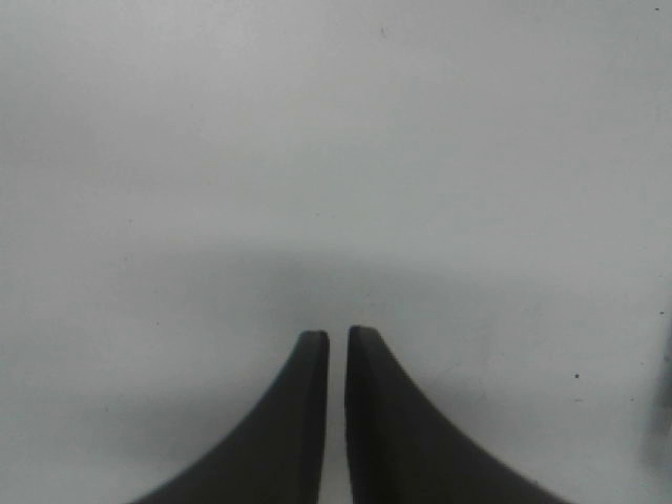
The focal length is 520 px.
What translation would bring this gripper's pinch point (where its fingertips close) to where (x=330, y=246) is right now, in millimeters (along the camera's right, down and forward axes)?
(-3, -25, 95)

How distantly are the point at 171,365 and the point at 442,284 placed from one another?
0.386 feet

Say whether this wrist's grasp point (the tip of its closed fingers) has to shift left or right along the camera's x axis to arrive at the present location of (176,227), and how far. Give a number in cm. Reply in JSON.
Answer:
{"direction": "left", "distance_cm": 6.2}

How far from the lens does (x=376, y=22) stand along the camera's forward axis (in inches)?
8.03

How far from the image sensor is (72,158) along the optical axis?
0.638 ft

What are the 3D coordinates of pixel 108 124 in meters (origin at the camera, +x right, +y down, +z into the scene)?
(-0.084, -0.040, 0.194)

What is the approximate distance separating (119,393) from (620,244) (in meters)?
0.224

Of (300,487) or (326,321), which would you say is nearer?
(300,487)

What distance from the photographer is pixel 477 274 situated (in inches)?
9.01

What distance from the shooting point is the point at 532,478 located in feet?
0.827

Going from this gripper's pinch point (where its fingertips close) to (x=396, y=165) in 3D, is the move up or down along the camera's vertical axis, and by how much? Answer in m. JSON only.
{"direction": "up", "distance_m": 0.059}

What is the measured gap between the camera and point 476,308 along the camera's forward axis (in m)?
0.232

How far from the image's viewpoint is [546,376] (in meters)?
0.243

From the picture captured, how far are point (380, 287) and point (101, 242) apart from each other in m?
0.112

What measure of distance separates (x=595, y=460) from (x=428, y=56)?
0.677 feet

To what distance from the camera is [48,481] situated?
0.698 ft

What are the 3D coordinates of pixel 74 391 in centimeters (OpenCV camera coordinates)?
(-10.3, 6.3, 20.9)

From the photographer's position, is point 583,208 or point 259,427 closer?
point 259,427

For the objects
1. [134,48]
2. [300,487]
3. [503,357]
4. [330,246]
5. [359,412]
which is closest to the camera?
[300,487]

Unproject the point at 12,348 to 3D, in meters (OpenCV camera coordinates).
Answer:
(-0.123, 0.044, 0.202)

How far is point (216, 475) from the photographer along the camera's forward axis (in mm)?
65

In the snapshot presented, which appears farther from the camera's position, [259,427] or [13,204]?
[13,204]

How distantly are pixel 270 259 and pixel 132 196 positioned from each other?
57mm

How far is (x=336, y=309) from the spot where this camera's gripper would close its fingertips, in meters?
0.100

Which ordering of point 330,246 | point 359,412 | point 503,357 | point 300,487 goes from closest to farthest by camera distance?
1. point 300,487
2. point 359,412
3. point 330,246
4. point 503,357

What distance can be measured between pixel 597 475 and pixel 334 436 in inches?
5.29

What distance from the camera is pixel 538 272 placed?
0.766 ft
